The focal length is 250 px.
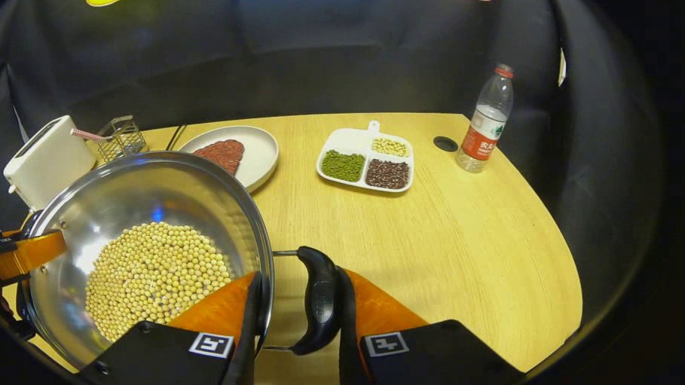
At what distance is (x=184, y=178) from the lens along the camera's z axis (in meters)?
0.190

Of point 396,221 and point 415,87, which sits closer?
point 396,221

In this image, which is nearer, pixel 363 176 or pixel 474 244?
pixel 474 244

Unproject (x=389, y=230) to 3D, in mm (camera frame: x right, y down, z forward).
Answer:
(67, 61, 329)

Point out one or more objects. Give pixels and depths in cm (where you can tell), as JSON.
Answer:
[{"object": "pot", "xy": [130, 197], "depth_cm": 18.5}, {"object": "water bottle", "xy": [484, 121]}]

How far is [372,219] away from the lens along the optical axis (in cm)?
34.2

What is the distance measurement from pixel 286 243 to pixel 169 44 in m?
0.553

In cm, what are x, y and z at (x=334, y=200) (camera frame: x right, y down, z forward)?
(-1.1, 1.3, 36.5)

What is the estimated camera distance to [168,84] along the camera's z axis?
41.7cm

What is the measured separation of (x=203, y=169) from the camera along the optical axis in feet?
0.594

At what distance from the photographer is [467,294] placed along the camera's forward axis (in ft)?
0.838

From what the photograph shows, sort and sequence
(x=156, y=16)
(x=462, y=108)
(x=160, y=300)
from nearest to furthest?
(x=160, y=300)
(x=156, y=16)
(x=462, y=108)

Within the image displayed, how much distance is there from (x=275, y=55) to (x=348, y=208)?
1.321 ft

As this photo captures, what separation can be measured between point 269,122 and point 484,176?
0.490m

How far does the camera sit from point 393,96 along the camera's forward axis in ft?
1.825

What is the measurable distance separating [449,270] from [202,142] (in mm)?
492

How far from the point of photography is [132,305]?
0.130m

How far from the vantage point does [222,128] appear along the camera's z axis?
0.430 metres
